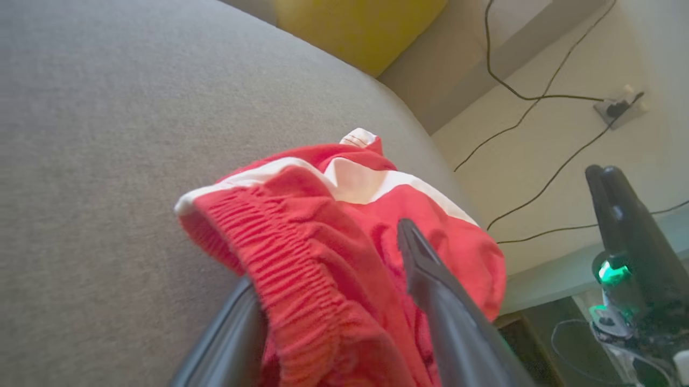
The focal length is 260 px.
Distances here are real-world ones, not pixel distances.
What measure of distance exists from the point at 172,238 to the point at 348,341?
0.10 meters

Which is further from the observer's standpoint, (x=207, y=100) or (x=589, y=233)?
(x=589, y=233)

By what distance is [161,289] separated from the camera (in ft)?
0.36

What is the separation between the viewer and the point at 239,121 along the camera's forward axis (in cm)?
18.6

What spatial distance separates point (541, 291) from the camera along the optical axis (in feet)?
2.12

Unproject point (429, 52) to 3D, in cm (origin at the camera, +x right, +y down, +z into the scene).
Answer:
(22.5, -40.1, 68.2)

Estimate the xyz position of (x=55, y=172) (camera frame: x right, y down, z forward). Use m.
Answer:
(-0.118, -0.013, 0.101)

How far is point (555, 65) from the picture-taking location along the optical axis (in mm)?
737

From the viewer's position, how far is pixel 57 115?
0.11 m

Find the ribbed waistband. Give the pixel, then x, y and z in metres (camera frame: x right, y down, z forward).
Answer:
[290, 252], at (-0.017, 0.015, 0.083)

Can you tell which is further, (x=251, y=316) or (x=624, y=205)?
(x=624, y=205)

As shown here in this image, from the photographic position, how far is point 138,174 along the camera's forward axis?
0.12 m

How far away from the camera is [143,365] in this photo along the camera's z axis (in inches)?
3.75

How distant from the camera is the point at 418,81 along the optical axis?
0.71m

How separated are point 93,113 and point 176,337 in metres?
0.11

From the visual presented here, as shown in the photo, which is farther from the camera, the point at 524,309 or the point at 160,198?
the point at 524,309

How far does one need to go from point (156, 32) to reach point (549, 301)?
83.7cm

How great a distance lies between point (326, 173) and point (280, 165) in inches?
2.19
